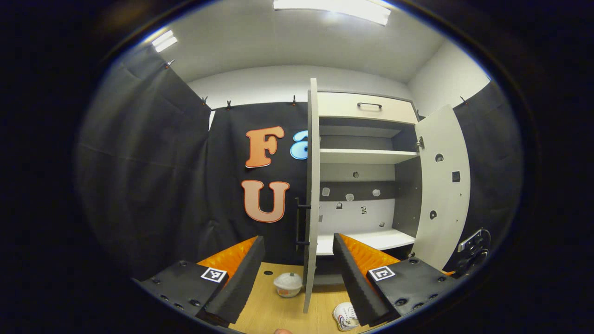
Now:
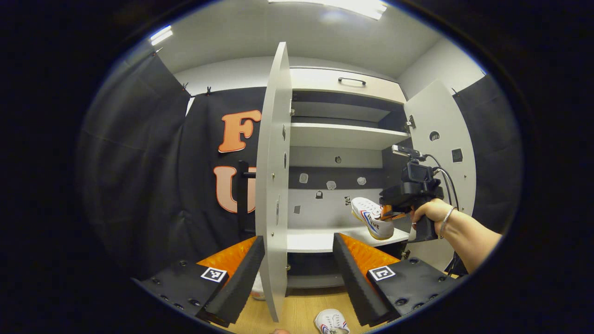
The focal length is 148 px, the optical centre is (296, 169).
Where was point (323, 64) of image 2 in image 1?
[335, 72]
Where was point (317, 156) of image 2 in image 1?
[338, 172]
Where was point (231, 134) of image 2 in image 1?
[257, 150]
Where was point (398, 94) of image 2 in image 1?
[410, 114]
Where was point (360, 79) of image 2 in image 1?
[377, 103]
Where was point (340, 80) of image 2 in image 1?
[359, 105]
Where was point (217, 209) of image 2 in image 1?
[245, 219]
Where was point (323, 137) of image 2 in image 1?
[344, 158]
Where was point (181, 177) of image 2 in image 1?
[209, 190]
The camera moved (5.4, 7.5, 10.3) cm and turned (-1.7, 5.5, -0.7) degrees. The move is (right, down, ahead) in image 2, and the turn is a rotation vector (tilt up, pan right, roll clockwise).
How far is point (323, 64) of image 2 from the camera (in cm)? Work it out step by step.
In image 1: (335, 72)
Lens distortion: too large to triangulate
Estimated depth ≈ 183.9 cm
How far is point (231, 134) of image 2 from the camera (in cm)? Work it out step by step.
In image 1: (257, 150)
Lens distortion: too large to triangulate
Estimated depth ≈ 93.3 cm
